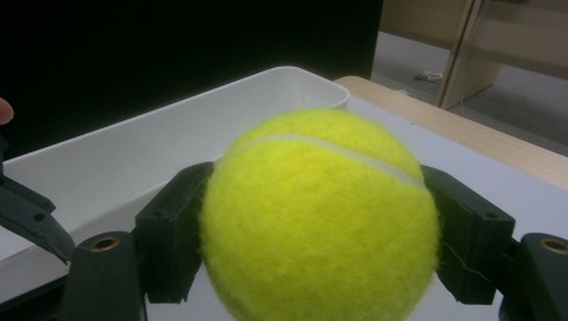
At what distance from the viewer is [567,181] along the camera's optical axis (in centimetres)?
31.6

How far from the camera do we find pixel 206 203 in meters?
0.076

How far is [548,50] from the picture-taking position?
1.231 m

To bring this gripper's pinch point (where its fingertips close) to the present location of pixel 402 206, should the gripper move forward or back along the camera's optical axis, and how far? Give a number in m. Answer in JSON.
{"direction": "back", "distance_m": 0.041}

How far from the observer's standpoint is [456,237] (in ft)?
0.243

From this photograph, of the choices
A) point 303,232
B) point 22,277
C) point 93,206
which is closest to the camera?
point 303,232

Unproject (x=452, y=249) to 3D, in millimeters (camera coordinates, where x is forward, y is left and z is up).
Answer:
(76, -44, -23)

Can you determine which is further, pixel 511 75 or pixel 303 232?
pixel 511 75

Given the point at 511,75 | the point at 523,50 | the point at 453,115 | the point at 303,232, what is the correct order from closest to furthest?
the point at 303,232
the point at 453,115
the point at 523,50
the point at 511,75

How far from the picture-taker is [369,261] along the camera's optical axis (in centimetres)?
6.8

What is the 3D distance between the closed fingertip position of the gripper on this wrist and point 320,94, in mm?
181

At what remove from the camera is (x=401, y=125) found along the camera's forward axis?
0.381 meters

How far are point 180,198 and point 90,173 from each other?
0.660 feet

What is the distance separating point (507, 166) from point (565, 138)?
161.1 cm

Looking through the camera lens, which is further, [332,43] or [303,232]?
[332,43]

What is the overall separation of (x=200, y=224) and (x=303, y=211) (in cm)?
2.8

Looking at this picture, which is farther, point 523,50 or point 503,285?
point 523,50

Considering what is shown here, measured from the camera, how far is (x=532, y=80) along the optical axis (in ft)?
6.181

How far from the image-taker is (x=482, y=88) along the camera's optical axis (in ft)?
5.996

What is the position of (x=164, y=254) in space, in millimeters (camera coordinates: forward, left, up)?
(63, 26, -20)

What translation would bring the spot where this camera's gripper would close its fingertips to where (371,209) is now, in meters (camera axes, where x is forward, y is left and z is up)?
(-0.043, -0.012, -0.005)

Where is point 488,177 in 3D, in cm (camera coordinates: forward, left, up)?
(30.0, -21.2, -1.8)

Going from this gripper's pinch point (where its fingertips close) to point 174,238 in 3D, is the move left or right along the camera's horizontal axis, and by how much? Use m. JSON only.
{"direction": "left", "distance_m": 0.032}

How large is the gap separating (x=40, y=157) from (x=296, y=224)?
0.727 feet

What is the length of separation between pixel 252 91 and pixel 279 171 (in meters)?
0.231

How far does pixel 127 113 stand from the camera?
110.1 cm

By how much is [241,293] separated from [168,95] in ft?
3.958
